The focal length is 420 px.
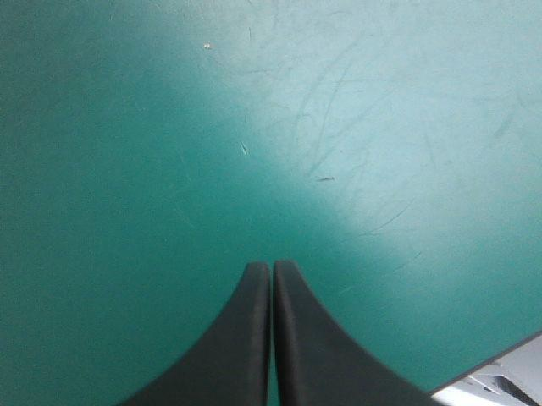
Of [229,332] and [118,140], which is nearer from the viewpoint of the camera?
[229,332]

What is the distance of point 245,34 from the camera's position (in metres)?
0.254

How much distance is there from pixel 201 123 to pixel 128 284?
0.354 feet

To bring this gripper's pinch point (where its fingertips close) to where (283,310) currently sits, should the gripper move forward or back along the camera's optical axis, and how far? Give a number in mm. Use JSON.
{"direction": "back", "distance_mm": 30}

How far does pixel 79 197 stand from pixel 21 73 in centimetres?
8.9

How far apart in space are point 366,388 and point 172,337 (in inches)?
8.35

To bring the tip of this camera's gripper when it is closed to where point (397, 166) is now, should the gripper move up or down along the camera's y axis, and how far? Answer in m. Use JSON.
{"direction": "up", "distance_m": 0.041}

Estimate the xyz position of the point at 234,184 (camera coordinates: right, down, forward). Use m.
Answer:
(-0.020, 0.002, 0.250)

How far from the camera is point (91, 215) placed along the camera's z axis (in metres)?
0.261

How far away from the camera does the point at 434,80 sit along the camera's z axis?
238 mm

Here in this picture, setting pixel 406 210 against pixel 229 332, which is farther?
pixel 406 210

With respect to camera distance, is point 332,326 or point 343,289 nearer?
point 332,326

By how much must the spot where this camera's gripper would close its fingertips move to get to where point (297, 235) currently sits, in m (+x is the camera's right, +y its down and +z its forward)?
(0.016, 0.000, 0.124)

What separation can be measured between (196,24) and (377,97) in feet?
0.388

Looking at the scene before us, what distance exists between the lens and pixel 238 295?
9.5cm

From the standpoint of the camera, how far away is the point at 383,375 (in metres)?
0.065

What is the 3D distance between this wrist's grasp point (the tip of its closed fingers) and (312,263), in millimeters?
126

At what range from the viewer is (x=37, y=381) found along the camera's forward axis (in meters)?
0.261

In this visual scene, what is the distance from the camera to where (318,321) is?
3.29 inches

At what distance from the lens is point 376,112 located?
242 millimetres

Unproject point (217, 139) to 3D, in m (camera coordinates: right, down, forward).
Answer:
(-0.031, -0.026, 0.253)

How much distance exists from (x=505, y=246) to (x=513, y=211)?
0.019 metres

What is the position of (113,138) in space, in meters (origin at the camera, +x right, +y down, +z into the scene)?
(-0.096, -0.027, 0.261)

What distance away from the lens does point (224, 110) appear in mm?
253

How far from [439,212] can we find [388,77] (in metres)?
0.082
